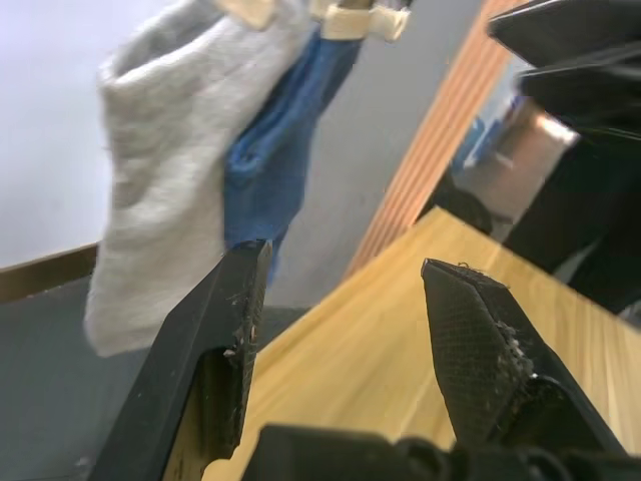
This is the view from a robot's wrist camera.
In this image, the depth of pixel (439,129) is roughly 0.48 m.
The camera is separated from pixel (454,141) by 0.49 m.
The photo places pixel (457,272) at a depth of 0.09 m.
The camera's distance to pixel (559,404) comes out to 0.06 m.
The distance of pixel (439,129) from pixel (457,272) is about 0.44 m.
